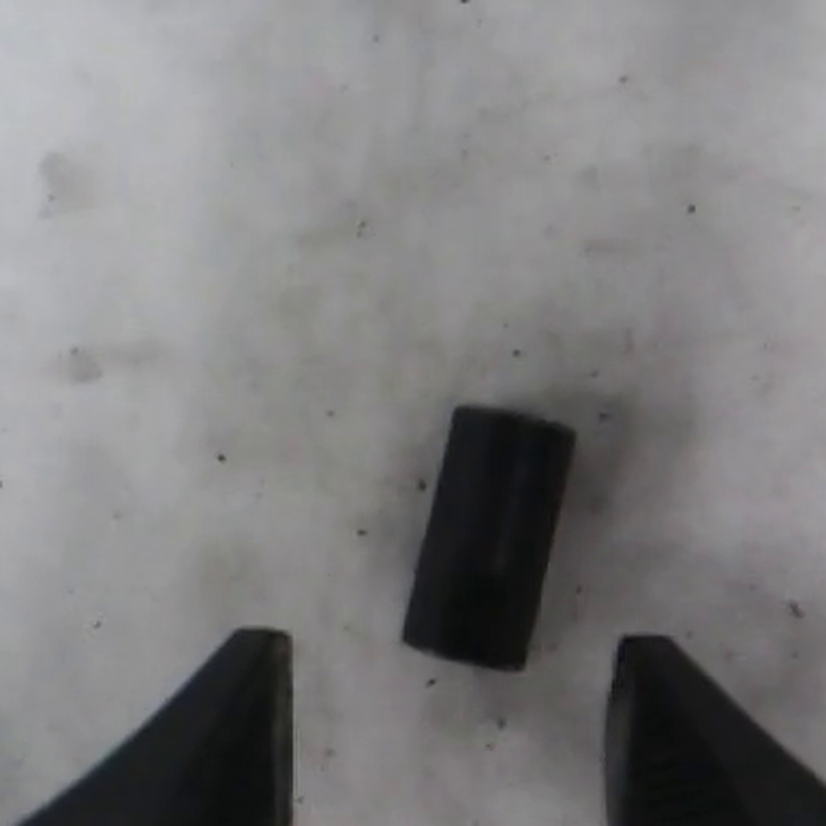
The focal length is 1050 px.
Width-wise, the short black cylindrical metal sleeve comes in at 1.7 cm.
The object referred to as the short black cylindrical metal sleeve is roughly 3.4 cm long.
From the viewpoint of this photo, the short black cylindrical metal sleeve is 13.9 cm away.
